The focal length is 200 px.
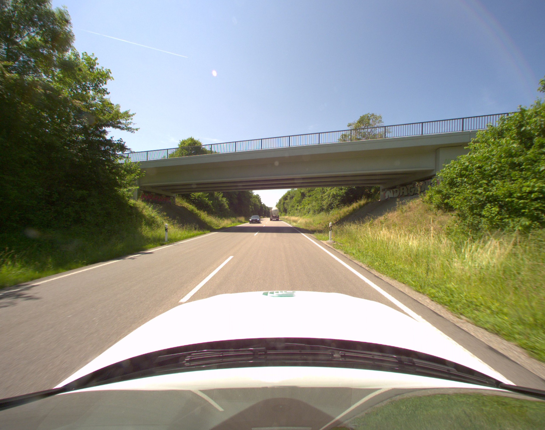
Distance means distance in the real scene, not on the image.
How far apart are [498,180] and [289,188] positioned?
19757mm

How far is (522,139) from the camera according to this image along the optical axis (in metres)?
8.26

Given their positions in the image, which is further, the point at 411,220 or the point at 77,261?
the point at 411,220

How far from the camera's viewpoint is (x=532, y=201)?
21.1 ft

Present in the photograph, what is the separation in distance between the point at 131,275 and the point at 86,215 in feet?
31.0

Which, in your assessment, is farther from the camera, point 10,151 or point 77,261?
point 10,151

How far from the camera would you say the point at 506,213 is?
23.5 feet

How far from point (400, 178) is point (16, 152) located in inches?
1028

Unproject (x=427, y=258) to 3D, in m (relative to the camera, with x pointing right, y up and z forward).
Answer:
(4.56, -1.33, 6.14)

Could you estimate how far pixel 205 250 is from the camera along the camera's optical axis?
901cm

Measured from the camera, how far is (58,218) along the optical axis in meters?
11.1

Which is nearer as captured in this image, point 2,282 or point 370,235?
point 2,282

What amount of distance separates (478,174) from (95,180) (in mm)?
20466

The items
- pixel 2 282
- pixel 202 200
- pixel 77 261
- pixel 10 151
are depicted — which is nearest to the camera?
pixel 2 282

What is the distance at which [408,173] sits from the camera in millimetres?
18296

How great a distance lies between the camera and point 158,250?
9.08m

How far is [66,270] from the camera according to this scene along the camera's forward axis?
5.84 metres

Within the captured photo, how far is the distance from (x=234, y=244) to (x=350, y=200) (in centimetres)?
2199

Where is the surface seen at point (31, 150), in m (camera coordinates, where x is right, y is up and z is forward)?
(-11.00, 2.79, 9.16)

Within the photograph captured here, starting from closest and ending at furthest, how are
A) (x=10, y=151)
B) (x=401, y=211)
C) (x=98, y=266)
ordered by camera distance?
(x=98, y=266)
(x=10, y=151)
(x=401, y=211)

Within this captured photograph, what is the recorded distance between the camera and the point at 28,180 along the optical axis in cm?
874

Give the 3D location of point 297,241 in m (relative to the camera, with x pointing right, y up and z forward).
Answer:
(1.19, -1.56, 11.45)

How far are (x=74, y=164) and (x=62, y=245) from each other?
4605 mm
